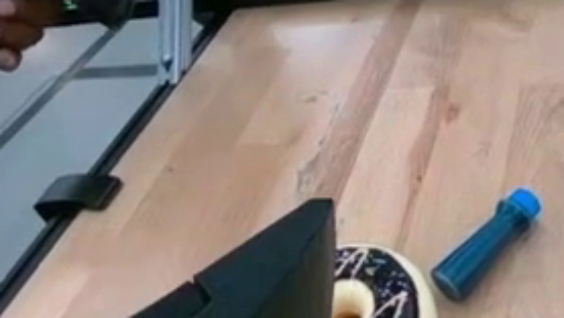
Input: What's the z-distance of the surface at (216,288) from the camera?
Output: 76 millimeters
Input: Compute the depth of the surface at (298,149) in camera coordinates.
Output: 432 millimeters
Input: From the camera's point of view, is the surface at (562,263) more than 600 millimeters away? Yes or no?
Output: no
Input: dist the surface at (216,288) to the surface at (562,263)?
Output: 262 millimeters
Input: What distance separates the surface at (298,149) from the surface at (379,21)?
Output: 148 millimeters
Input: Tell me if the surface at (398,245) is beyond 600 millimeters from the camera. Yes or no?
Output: no
